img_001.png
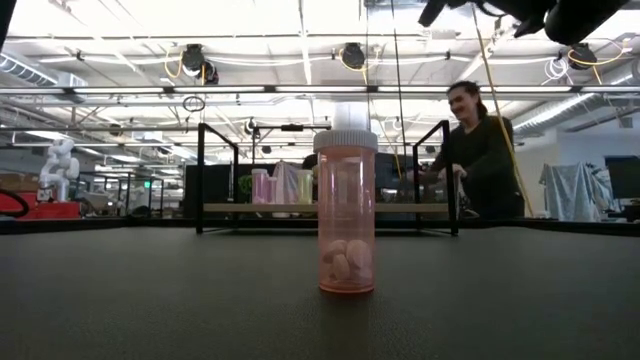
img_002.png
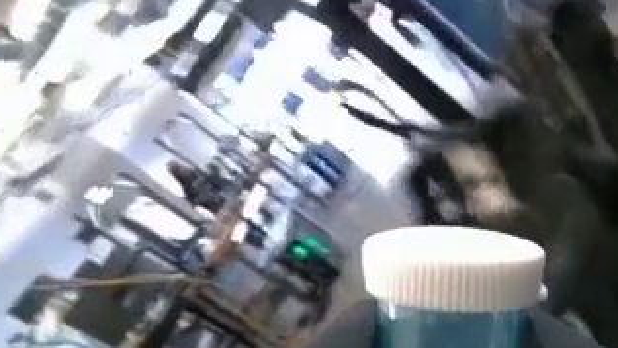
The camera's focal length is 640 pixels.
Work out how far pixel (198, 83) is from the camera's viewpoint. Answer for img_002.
17.2 ft

